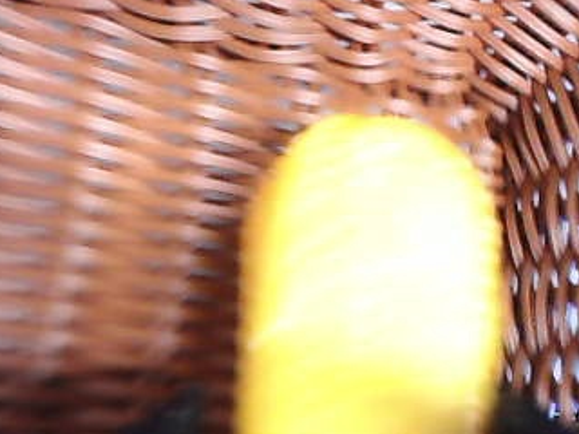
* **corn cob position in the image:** (360,371)
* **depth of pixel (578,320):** 17.0 centimetres
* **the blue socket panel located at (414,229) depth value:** can't see any blue socket panel
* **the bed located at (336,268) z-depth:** not in the image
